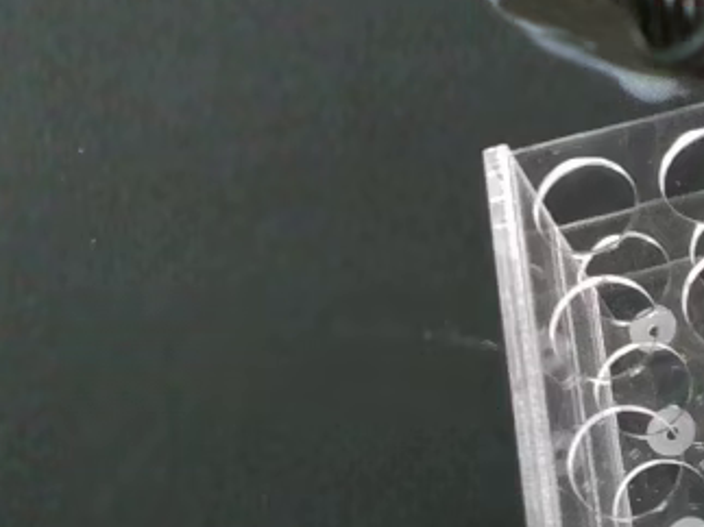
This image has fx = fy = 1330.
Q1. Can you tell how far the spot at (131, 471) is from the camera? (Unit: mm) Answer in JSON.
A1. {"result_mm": 335}

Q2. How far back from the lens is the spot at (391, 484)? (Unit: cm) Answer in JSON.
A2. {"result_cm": 30.7}

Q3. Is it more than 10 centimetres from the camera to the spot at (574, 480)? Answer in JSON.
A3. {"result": true}

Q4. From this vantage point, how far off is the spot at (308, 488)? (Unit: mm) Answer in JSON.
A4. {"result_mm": 315}

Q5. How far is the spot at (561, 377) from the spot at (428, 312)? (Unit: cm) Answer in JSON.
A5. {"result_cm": 8.5}

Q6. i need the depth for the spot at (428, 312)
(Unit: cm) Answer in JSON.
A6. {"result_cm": 32.0}

